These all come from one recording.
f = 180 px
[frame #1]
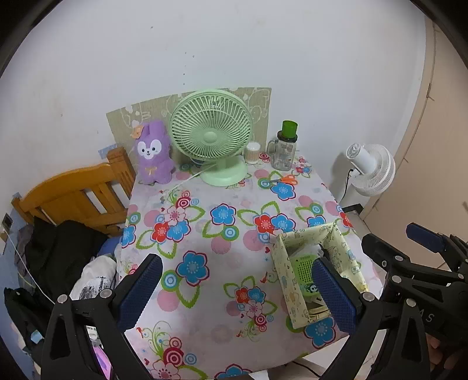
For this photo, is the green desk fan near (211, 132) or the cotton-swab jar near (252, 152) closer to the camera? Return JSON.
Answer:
{"estimate": "green desk fan"}
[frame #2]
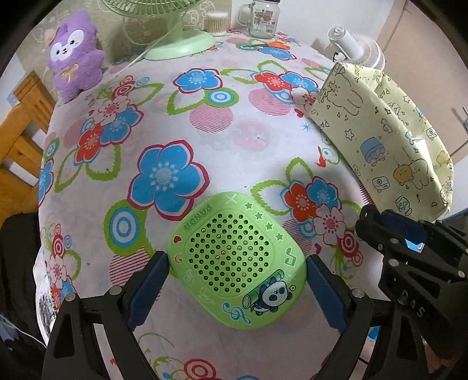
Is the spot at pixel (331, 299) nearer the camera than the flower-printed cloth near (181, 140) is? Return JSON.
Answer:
{"estimate": true}
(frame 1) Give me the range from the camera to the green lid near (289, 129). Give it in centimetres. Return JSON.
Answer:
{"estimate_cm": 54.0}
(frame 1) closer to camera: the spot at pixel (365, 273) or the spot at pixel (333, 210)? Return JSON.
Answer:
{"estimate": "spot at pixel (365, 273)"}
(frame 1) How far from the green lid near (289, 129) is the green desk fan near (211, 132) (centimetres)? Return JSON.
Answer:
{"estimate_cm": 28.3}
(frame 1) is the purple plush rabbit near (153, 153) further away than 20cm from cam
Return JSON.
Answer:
{"estimate": true}
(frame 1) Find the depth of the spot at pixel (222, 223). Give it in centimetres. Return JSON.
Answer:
{"estimate_cm": 50.8}
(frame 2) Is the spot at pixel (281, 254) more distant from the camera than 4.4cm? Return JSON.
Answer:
{"estimate": true}
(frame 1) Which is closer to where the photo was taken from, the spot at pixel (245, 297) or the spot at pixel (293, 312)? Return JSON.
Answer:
{"estimate": "spot at pixel (293, 312)"}
